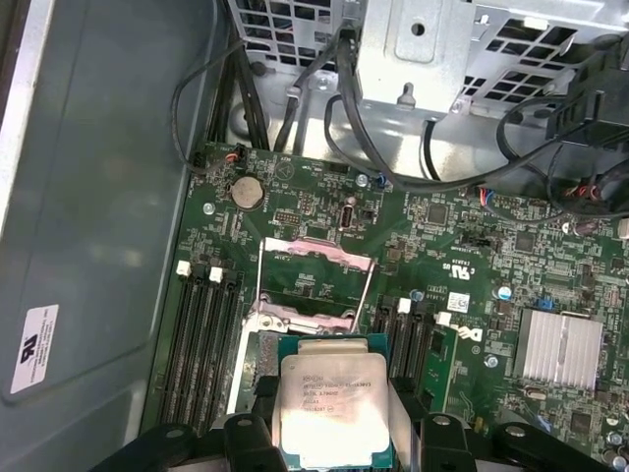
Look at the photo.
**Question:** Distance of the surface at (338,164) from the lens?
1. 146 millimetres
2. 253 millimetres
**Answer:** 2. 253 millimetres

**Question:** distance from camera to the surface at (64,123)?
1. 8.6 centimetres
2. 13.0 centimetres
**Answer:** 2. 13.0 centimetres

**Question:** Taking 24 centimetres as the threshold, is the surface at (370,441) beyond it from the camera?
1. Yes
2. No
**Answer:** 2. No

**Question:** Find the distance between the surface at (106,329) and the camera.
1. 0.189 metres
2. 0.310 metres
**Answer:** 1. 0.189 metres

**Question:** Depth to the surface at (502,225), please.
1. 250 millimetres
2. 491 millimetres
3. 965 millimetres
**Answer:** 1. 250 millimetres

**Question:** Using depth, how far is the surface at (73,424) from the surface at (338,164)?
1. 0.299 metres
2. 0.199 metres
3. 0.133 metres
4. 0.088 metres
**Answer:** 2. 0.199 metres

